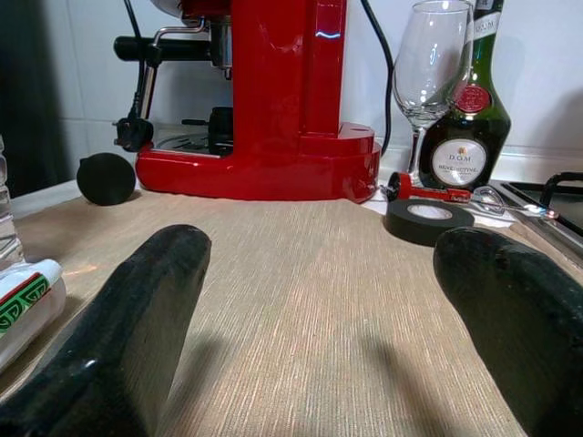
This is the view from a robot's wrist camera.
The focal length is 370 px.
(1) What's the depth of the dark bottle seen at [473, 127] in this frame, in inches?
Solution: roughly 15.2 inches
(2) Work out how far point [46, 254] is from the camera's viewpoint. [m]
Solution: roughly 0.230 meters
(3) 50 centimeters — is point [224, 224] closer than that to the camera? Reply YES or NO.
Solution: YES
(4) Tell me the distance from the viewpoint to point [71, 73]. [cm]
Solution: roughly 60.0 centimeters
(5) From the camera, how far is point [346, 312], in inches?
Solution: roughly 7.3 inches
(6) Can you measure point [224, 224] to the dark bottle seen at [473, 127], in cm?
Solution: roughly 28.3 centimeters
